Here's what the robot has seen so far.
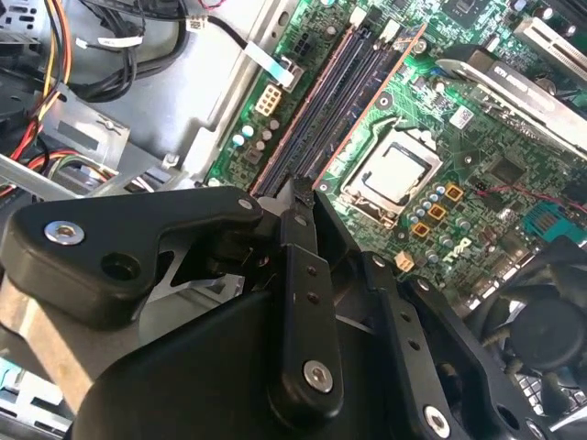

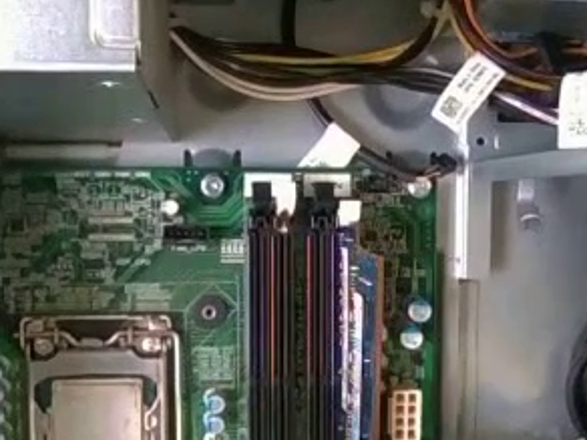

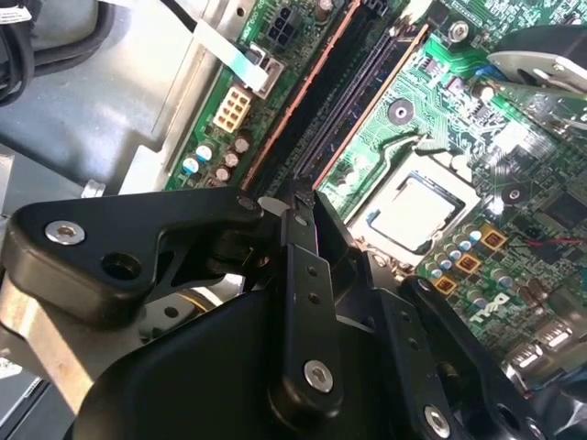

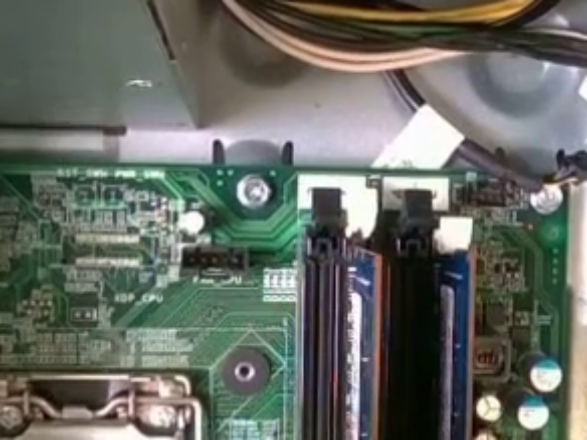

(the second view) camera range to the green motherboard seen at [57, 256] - 27 centimetres.
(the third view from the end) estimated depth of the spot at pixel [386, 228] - 28 centimetres.
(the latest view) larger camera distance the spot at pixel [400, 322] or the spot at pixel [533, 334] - The spot at pixel [533, 334].
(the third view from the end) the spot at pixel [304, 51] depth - 28 centimetres.
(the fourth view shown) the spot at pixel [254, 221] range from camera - 19 centimetres.
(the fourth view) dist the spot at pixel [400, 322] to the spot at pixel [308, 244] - 3 centimetres.
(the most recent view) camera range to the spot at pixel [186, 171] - 19 centimetres.
